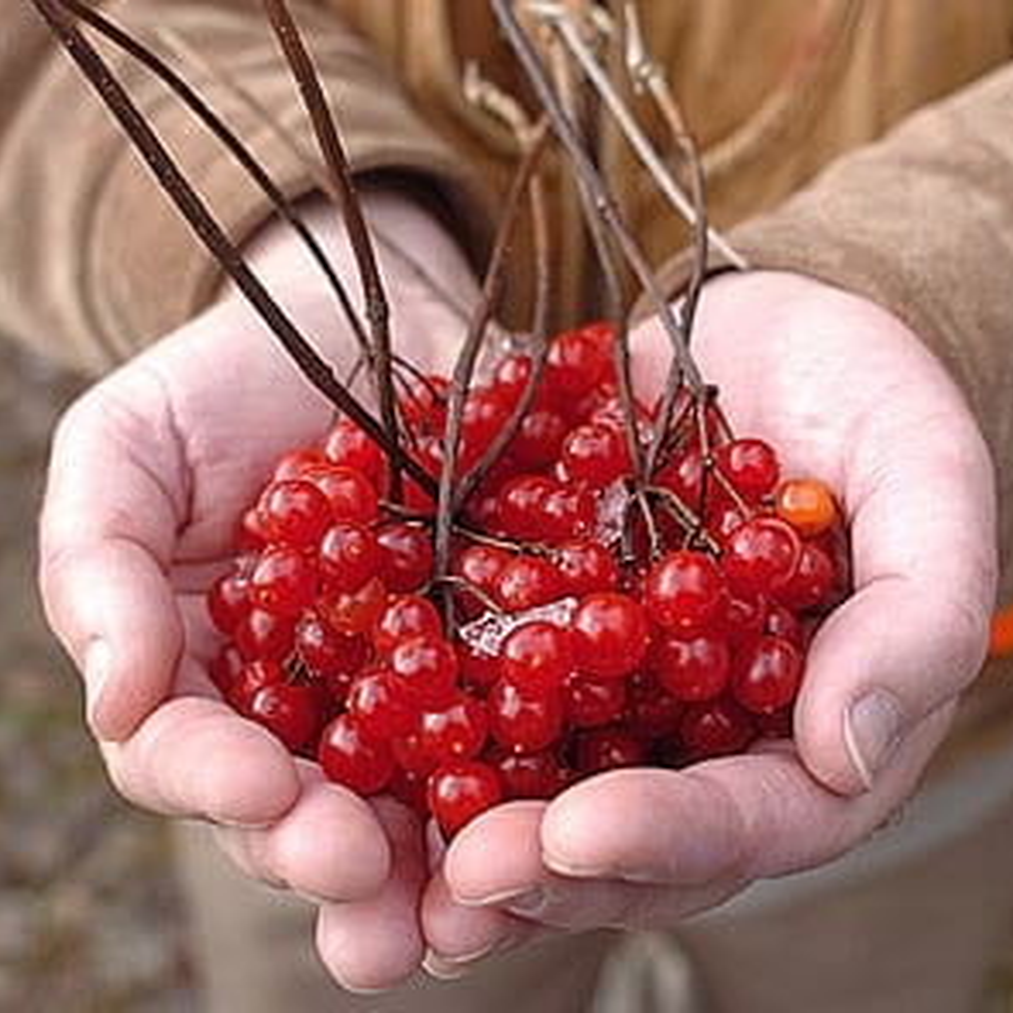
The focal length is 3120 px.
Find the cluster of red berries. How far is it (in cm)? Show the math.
Pixel: (523, 595)
Edge pixels: (221, 630), (839, 554)
Span in the image = √((839 - 221)² + (630 - 554)²) = 623 px
Actual span ≈ 11.5 cm
Depth = focal length × actual span / span in the image = 3120 × 11.5 / 623 = 57.6 cm
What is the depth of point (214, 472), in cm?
63.4
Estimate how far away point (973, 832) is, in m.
0.85
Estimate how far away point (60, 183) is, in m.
0.75
